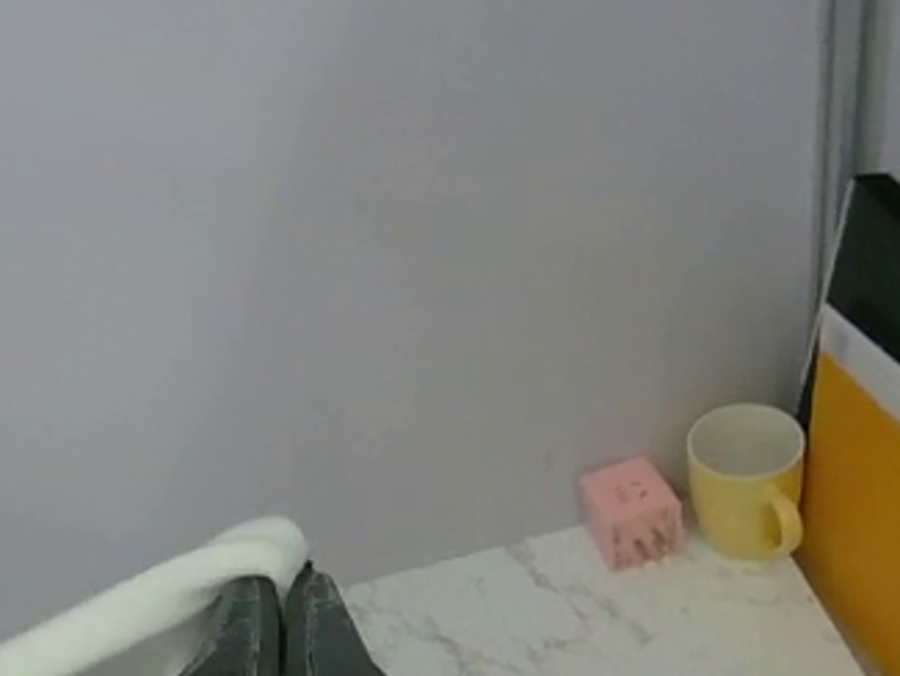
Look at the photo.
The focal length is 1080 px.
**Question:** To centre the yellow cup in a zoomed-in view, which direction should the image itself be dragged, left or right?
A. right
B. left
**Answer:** B.

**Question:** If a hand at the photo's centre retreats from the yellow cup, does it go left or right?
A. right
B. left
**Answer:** B.

